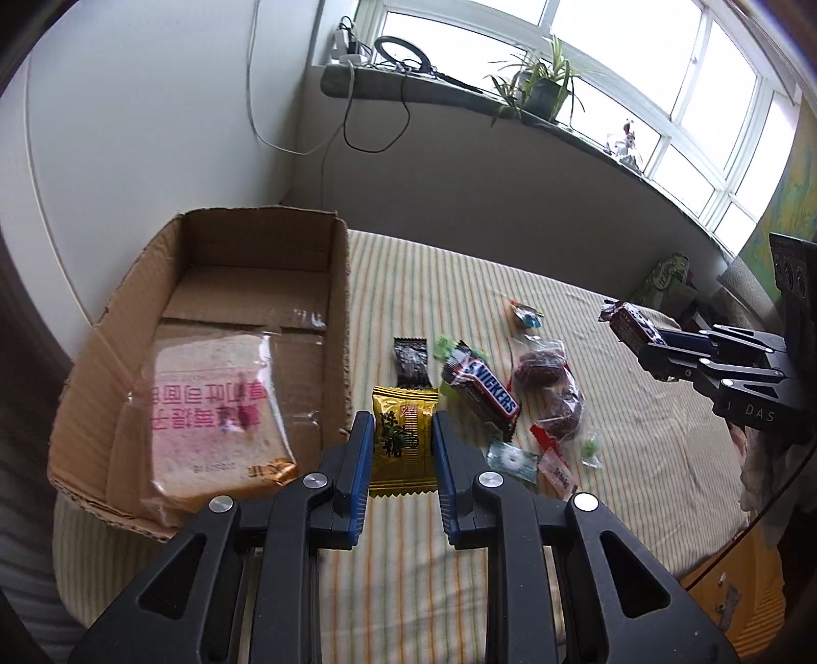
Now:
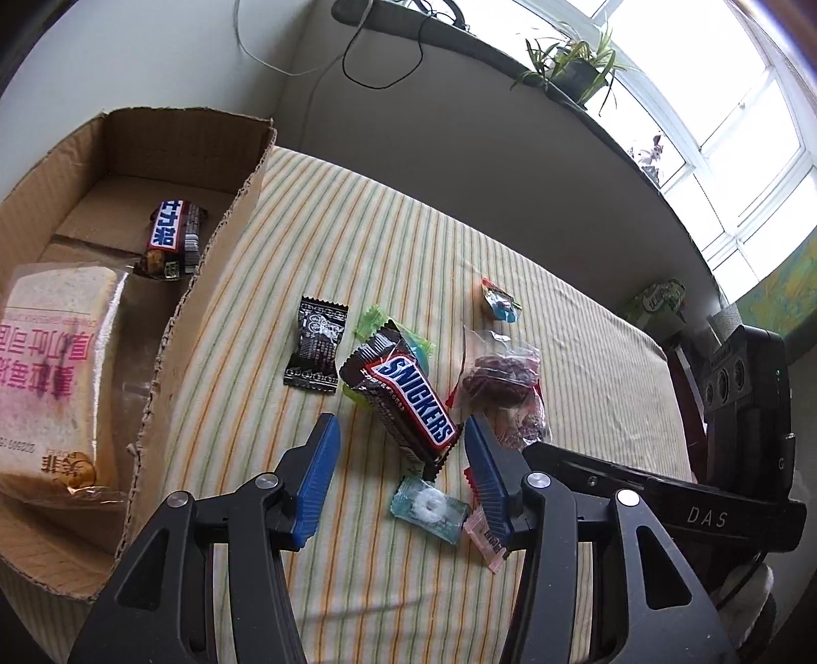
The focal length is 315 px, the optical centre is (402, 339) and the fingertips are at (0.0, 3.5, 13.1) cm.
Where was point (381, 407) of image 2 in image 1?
[469, 394]
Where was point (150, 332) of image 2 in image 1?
[287, 377]
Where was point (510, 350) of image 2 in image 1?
[542, 345]
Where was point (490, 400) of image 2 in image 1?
[535, 383]
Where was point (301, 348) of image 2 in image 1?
[405, 371]
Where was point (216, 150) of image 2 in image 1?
[290, 239]
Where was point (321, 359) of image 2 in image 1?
[419, 376]
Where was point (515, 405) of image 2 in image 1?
[554, 383]
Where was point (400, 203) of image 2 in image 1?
[435, 256]
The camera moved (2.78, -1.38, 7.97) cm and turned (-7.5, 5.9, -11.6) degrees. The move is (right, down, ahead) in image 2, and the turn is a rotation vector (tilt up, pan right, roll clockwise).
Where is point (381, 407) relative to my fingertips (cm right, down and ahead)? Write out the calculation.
Match in image 1: (469, 394)
Lens distortion: small
Without the rotation = (469, 394) rotated by (7.5, -5.9, 11.6) degrees = (427, 361)
Disparity in x = 427 - 381 = 46 px
Pixels from centre = 427 - 402 = 25 px
Depth = (focal length * move right - pixels from centre * move ahead) / disparity = (315 * 2.78 - 25 * 7.97) / 46 = (875.7 - 199.25) / 46 = 676.45 / 46 = 14.7 cm
Right of the camera = (x - centre x) * depth / focal length = (381 - 402) * 14.7 / 315 = -1.0 cm
Down from the camera = (y - centre y) * depth / focal length = (407 - 339) * 14.7 / 315 = 3.2 cm
From the fingertips = (right, down, depth) - fingertips = (-1.0, 3.2, 14.7) - (0.0, 3.5, 13.1) = (-1.0, -0.3, 1.6) cm
Would closing now pinch that exact spot? no
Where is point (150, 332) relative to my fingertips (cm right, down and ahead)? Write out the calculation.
Match in image 1: (287, 377)
Lens distortion: too large to triangulate
Estimated depth: about 12.4 cm
Right of the camera: about -13.0 cm
Down from the camera: about -0.3 cm
From the fingertips = (right, down, depth) - fingertips = (-13.0, -0.3, 12.4) - (0.0, 3.5, 13.1) = (-13.0, -3.8, -0.7) cm
Would closing now pinch that exact spot? no
